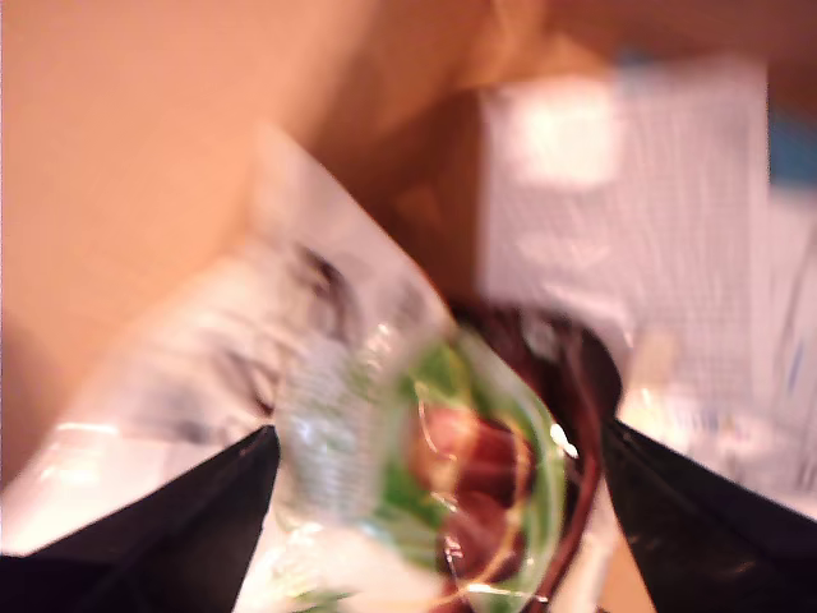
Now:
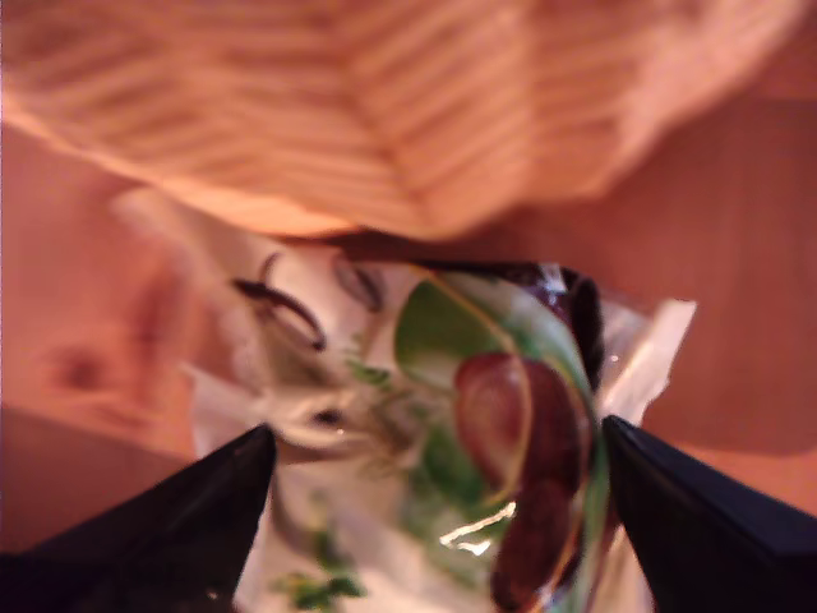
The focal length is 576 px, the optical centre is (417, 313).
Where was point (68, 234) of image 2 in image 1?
out of view
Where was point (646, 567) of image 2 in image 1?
on the gripper
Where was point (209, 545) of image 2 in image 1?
on the gripper
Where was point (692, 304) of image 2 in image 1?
out of view
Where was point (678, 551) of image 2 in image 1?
on the gripper
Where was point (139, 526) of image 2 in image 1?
on the gripper
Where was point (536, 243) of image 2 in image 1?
out of view
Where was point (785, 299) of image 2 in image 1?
out of view
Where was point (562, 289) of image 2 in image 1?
moved
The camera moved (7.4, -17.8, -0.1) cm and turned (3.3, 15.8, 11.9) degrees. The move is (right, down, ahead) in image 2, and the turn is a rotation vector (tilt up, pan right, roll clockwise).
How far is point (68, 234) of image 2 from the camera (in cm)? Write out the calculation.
In image 1: out of view, so can't triangulate
Depth ~ 16.1 cm
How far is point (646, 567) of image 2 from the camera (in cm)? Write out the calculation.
In image 1: it moves with the camera, so can't triangulate
Depth ~ 11.3 cm
